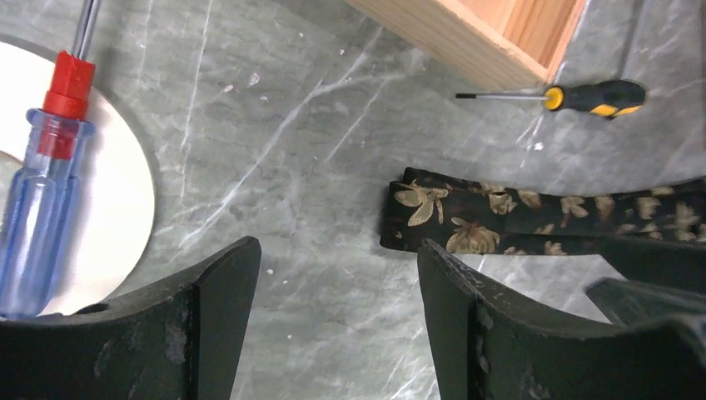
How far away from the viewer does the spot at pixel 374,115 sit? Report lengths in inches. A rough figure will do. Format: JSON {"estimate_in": 8}
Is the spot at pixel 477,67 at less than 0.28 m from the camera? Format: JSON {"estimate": true}
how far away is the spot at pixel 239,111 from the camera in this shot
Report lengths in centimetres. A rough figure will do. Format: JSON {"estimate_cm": 18}
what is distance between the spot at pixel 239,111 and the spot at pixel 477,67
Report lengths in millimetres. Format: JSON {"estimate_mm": 132}
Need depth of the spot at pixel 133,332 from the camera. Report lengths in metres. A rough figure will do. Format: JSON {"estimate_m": 0.06}
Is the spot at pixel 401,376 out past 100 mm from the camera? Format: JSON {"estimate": true}
